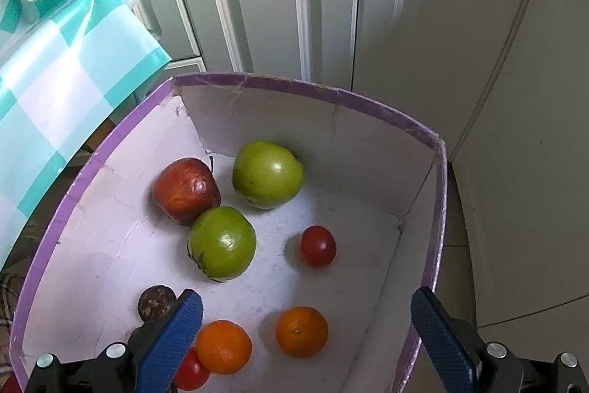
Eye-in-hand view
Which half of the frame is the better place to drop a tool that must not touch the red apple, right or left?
right
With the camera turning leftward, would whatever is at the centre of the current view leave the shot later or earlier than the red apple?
earlier
